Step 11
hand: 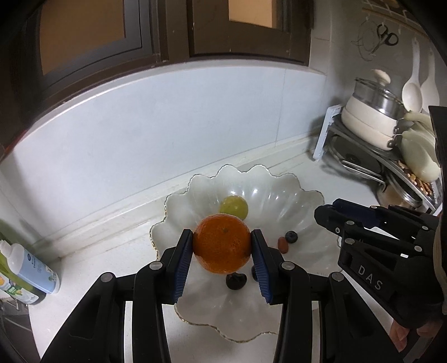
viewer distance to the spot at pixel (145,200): 29.3 centimeters
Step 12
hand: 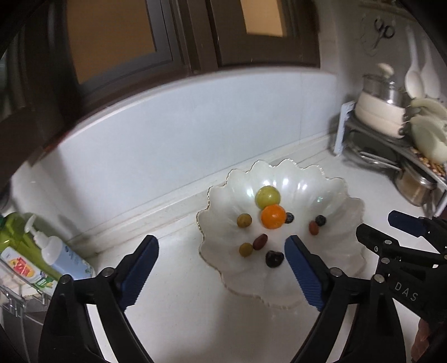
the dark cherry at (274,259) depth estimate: 22.6 centimeters
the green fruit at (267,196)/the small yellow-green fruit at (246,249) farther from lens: the green fruit
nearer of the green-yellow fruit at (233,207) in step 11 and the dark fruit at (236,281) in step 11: the dark fruit
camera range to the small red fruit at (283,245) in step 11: 25.3 centimeters
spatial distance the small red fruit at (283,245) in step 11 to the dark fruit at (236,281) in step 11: 9.7 centimeters
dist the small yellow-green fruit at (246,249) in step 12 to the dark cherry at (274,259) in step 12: 4.8 centimeters
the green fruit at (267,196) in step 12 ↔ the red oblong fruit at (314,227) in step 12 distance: 10.2 centimeters
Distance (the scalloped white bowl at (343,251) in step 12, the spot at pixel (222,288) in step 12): 20.3 centimeters
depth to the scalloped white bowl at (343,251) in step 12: 21.4 centimeters
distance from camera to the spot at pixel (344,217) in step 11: 11.1 centimeters
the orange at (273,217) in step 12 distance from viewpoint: 27.2 centimeters
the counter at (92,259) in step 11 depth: 24.4 centimeters
